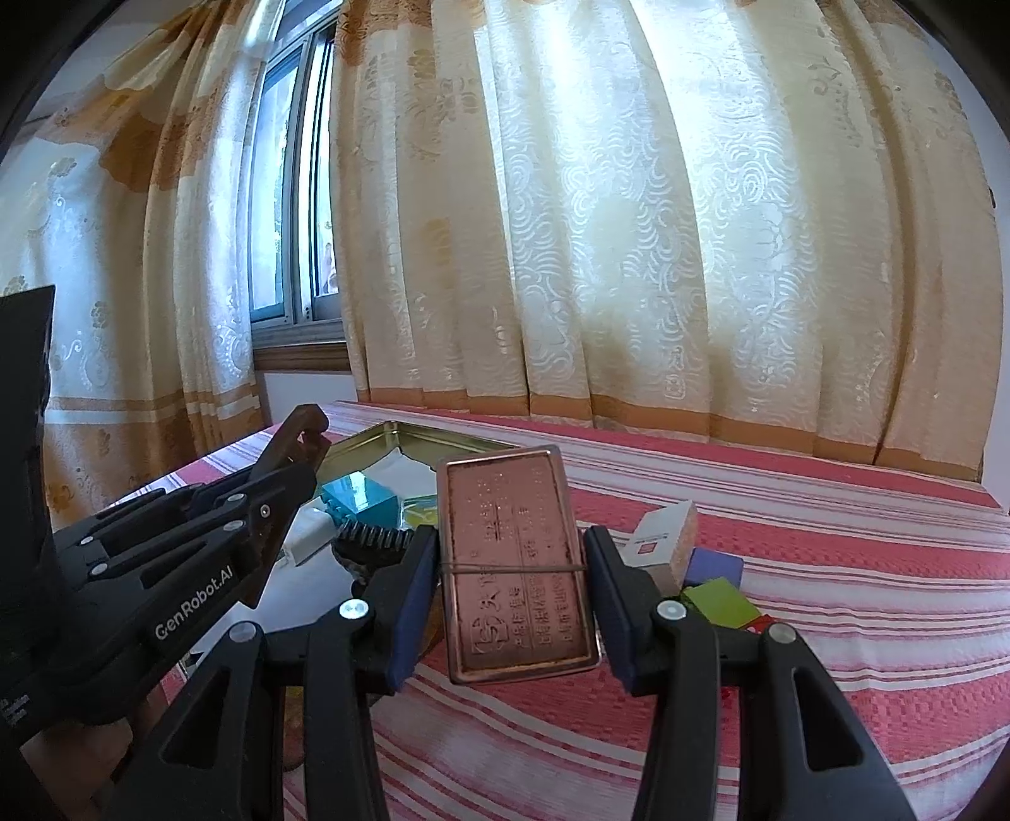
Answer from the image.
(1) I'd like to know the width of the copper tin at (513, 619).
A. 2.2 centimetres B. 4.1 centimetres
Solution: B
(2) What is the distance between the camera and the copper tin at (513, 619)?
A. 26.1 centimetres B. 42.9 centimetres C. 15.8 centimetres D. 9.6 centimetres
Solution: D
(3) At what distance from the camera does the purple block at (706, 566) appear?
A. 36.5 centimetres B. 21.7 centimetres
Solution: B
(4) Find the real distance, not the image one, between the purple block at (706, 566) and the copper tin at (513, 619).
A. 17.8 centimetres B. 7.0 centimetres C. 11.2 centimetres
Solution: A
